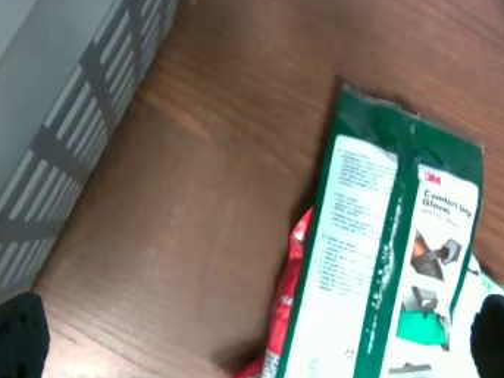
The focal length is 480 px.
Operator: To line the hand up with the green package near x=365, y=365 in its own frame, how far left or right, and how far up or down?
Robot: right 7.6 cm, down 20.6 cm
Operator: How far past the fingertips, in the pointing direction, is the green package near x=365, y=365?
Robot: roughly 16.1 cm
